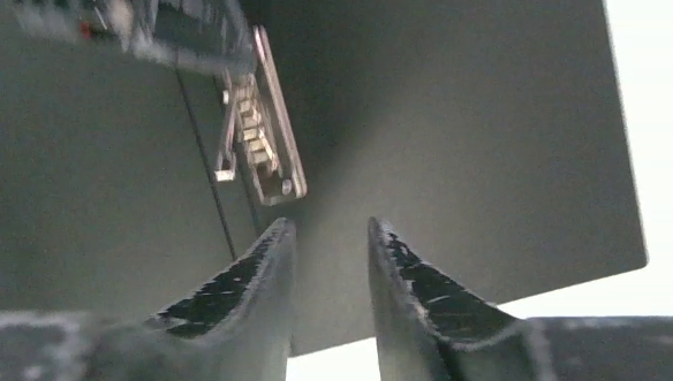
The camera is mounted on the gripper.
What's the distance from my viewpoint to the clip at (263,139)? In inches, please.
Answer: 11.5 inches
depth of the spot at (270,161)
In inches, please.
Answer: 11.7 inches
what is distance between the clip at (263,139) and the spot at (459,259)
In inches, please.
Answer: 5.6 inches
